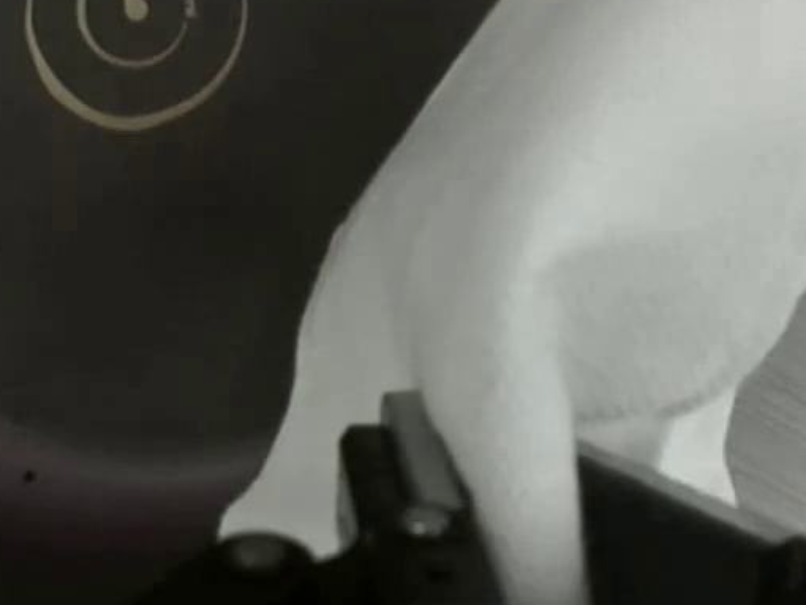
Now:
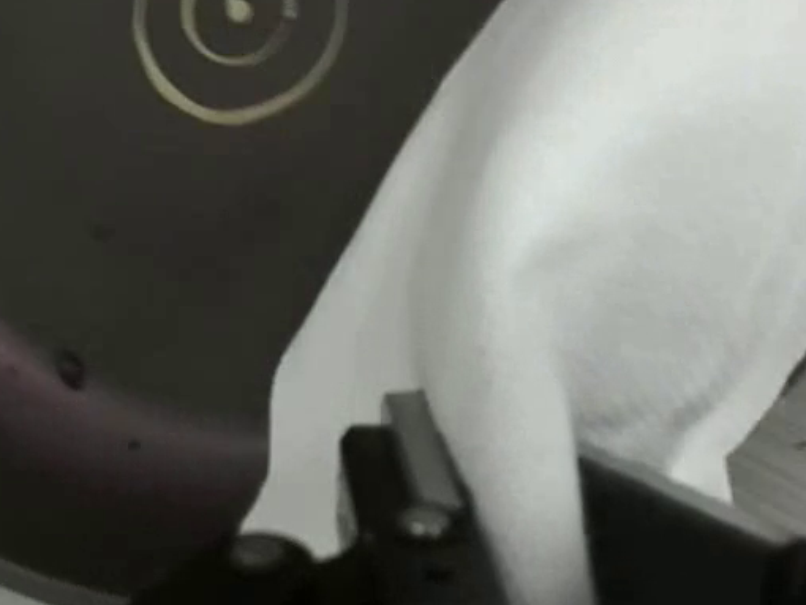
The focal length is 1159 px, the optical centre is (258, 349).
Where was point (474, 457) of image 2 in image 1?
on the gripper
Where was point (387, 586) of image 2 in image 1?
on the gripper
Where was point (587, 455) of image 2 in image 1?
on the gripper
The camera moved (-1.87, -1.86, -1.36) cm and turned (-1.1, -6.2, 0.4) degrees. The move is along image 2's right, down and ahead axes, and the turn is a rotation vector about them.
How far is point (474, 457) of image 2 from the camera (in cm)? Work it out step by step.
Match in image 1: it moves with the camera, so can't triangulate
Estimated depth ≈ 14.8 cm
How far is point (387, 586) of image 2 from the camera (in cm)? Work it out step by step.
Match in image 1: it moves with the camera, so can't triangulate
Estimated depth ≈ 11.5 cm
